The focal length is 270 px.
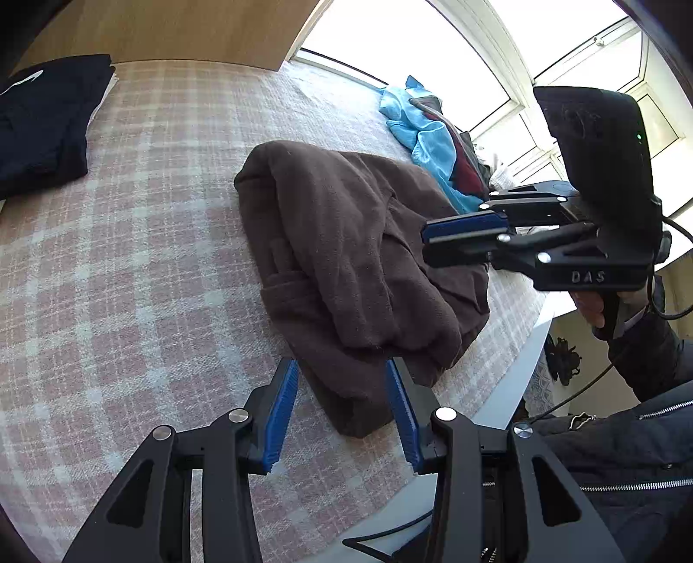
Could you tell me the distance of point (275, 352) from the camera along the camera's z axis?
0.168 metres

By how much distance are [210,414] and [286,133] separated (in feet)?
0.950

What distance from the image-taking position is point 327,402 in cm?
17.1

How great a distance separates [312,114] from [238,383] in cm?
35.0

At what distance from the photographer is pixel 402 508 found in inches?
6.41

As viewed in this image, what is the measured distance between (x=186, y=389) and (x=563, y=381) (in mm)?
1457

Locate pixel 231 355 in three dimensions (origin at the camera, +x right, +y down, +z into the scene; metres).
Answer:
(-0.070, 0.039, 0.151)

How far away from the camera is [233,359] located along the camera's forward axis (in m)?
0.151

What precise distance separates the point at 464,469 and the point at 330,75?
0.636m

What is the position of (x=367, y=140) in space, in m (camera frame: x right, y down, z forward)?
(0.035, -0.234, 0.364)

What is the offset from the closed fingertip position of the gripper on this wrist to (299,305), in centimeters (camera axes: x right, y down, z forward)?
(-2.8, -2.6, 3.5)

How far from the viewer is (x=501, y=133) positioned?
889mm

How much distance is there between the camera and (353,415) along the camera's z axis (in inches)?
6.18

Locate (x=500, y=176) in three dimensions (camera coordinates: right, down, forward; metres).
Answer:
(0.317, -0.235, 0.441)

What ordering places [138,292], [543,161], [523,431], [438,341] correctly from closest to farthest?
[523,431], [138,292], [438,341], [543,161]

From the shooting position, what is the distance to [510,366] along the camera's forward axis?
1.123 feet

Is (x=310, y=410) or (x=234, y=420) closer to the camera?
(x=234, y=420)

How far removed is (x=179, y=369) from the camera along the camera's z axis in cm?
12.9

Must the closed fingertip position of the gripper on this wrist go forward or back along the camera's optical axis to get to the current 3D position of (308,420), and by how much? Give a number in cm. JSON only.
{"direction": "forward", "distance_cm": 3.0}

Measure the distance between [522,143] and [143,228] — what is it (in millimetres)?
1649

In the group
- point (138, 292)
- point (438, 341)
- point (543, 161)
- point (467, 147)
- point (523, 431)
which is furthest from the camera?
point (543, 161)

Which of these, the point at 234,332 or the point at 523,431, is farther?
the point at 234,332

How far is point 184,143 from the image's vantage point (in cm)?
18.5

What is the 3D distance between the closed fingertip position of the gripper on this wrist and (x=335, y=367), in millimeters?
31

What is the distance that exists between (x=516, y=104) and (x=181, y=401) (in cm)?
123.2

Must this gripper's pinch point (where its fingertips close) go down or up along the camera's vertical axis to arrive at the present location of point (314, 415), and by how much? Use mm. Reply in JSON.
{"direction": "down", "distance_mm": 49}

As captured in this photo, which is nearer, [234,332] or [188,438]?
[188,438]
